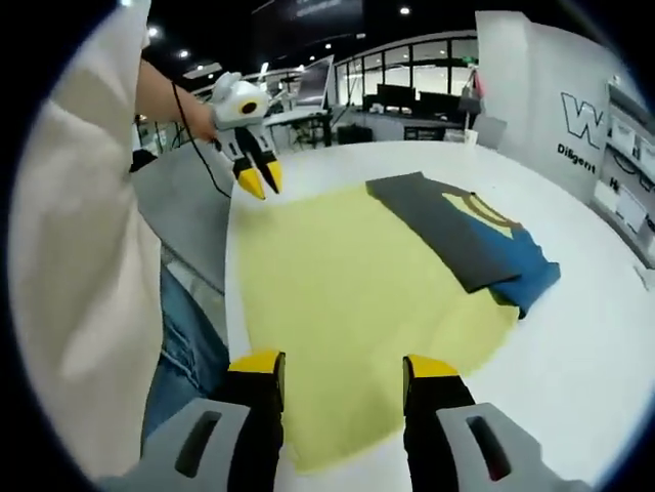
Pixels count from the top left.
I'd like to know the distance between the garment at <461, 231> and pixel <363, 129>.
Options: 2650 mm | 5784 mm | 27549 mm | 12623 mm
2650 mm
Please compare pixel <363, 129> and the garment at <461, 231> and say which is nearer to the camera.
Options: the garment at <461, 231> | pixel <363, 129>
the garment at <461, 231>
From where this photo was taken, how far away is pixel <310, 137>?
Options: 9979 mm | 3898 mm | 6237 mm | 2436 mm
3898 mm
